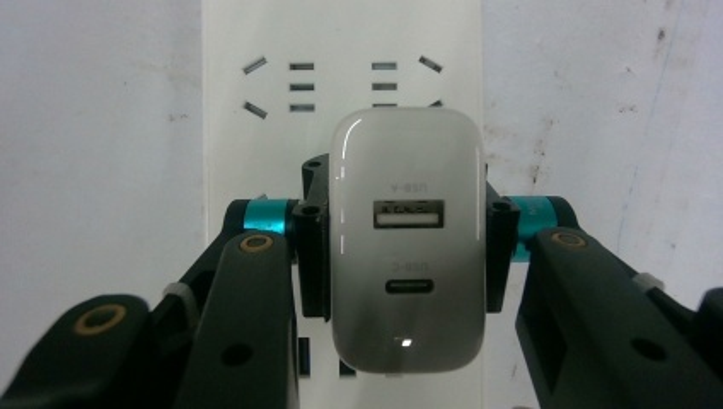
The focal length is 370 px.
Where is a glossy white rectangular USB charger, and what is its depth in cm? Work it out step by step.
Pixel: (408, 244)
Edges: (407, 108), (407, 372)
Span in the image = 372 − 108 = 264 px
True span ≈ 5.3 cm
Distance = focal length × true span / span in the image = 370 × 5.3 / 264 = 7.4 cm
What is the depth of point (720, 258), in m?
0.147
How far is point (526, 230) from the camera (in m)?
0.089
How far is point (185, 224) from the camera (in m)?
0.142
